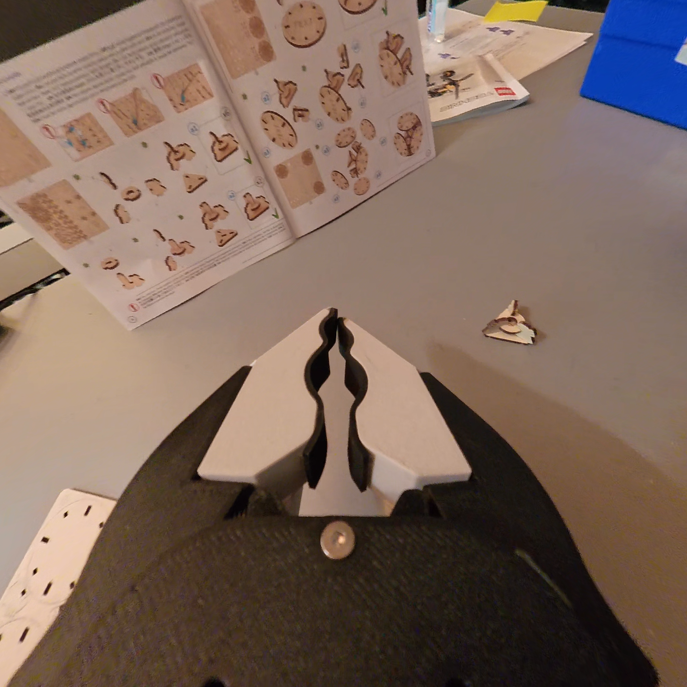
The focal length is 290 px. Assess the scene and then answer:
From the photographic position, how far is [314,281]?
0.260 metres

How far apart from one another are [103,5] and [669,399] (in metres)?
0.423

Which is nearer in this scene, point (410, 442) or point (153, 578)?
point (153, 578)

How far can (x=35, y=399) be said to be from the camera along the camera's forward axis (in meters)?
0.246

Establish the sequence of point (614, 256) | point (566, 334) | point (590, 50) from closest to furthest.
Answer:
point (566, 334), point (614, 256), point (590, 50)

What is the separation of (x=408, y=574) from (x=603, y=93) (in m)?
0.478

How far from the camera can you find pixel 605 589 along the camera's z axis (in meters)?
0.137

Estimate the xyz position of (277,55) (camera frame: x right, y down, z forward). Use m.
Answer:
(-0.050, -0.216, 0.216)

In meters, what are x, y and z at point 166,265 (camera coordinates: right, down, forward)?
(-0.157, -0.069, 0.256)

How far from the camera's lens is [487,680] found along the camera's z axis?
0.037m

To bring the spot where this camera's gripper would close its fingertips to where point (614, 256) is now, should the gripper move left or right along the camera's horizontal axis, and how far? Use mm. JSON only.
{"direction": "right", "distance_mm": 209}

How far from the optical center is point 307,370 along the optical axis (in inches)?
3.74

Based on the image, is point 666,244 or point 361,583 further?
point 666,244

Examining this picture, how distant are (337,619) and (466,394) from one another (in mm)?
171

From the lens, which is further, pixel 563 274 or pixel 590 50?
pixel 590 50

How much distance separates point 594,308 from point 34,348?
480 millimetres

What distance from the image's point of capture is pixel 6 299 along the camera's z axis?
313 mm

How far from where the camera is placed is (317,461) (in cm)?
7.1

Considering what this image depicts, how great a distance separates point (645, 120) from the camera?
28.8 cm

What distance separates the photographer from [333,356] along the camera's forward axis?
220 millimetres

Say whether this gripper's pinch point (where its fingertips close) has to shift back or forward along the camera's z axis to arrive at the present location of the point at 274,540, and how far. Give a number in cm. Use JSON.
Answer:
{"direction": "back", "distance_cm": 10.3}

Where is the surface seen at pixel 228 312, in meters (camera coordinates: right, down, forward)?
(-0.103, -0.028, 0.259)

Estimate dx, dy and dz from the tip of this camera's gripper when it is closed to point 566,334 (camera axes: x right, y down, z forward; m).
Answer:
(0.154, 0.008, 0.046)

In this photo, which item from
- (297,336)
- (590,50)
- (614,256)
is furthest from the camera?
(590,50)

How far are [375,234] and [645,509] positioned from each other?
10.26 inches

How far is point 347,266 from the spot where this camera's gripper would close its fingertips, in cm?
12.3

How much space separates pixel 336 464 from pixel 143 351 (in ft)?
0.649
